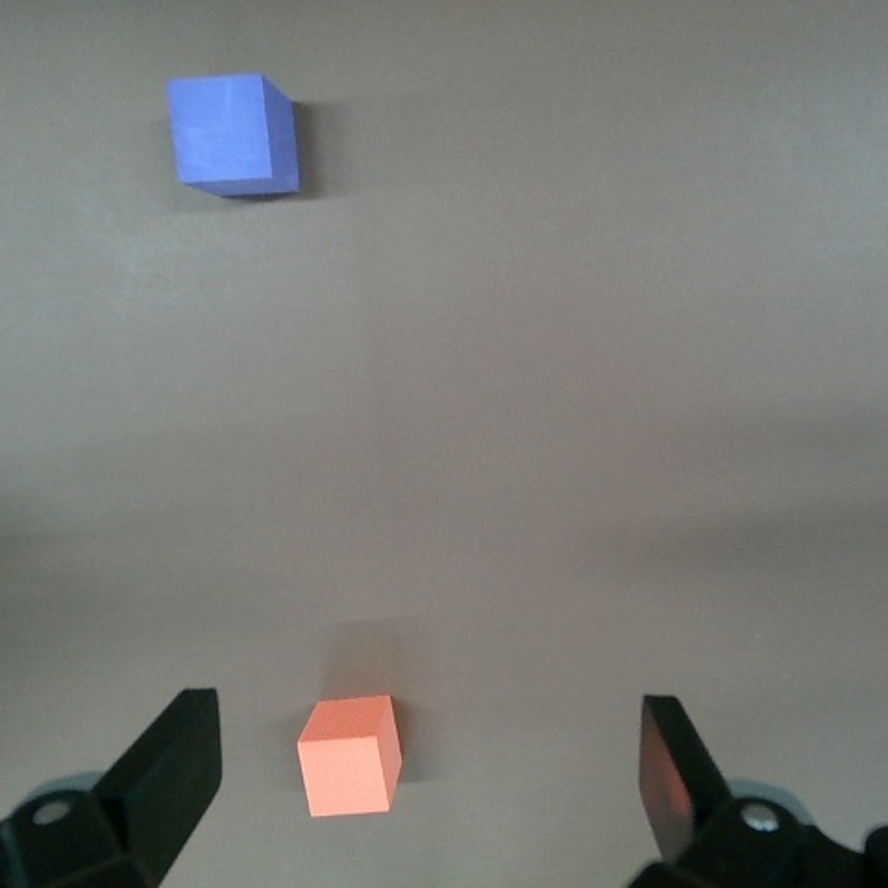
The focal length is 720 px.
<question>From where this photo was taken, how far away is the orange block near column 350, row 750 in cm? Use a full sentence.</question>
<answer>The orange block near column 350, row 750 lies at roughly 51.9 cm from the camera.</answer>
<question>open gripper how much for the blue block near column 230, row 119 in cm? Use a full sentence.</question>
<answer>The span of the blue block near column 230, row 119 from edge to edge is 7.7 cm.</answer>
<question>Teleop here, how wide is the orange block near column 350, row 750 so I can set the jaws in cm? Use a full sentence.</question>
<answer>In reality, the orange block near column 350, row 750 is 7.8 cm wide.</answer>
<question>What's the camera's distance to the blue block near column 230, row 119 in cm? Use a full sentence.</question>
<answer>Relative to the camera, the blue block near column 230, row 119 sits at a depth of 43.3 cm.</answer>
